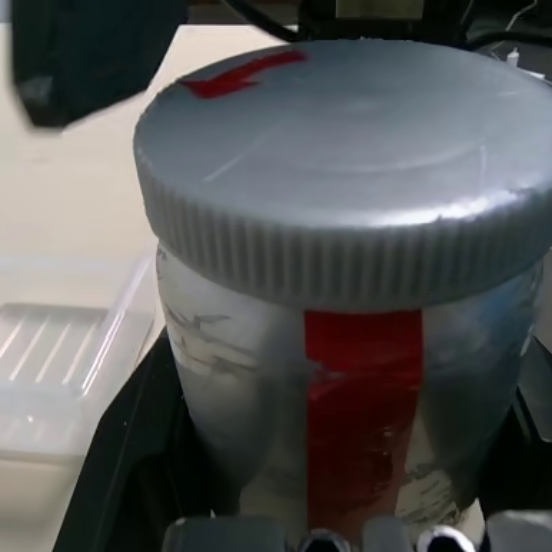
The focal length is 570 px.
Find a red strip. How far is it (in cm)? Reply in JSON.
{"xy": [363, 391], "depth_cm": 6.5}
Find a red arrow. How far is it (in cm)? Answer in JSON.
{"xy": [232, 80], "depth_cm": 7.8}
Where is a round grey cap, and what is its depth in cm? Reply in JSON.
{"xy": [331, 176], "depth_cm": 5.9}
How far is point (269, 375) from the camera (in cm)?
6.7
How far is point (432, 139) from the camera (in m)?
0.065
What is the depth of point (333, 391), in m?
0.066
